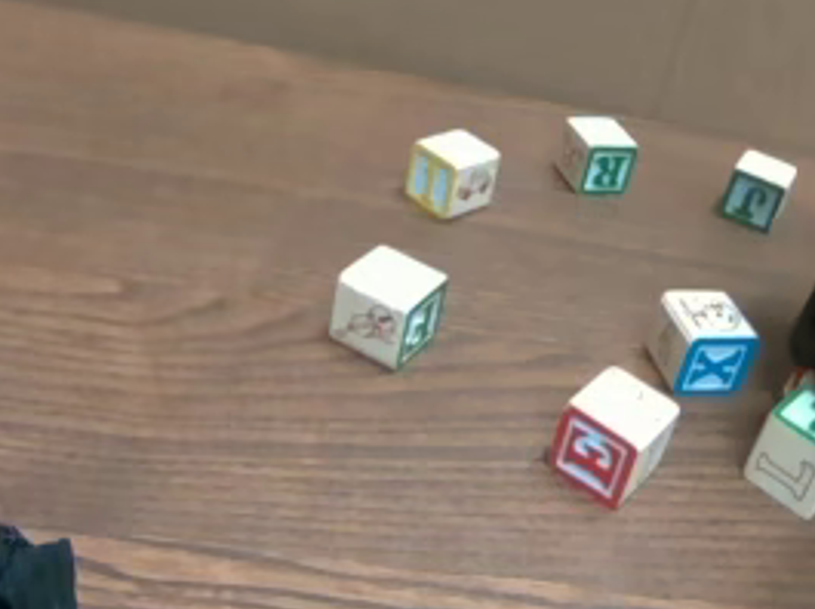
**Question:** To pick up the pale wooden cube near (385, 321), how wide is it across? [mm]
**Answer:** About 40 millimeters.

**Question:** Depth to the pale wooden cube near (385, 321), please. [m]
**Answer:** About 0.362 meters.

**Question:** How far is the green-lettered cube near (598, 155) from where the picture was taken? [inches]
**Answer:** About 20.2 inches.

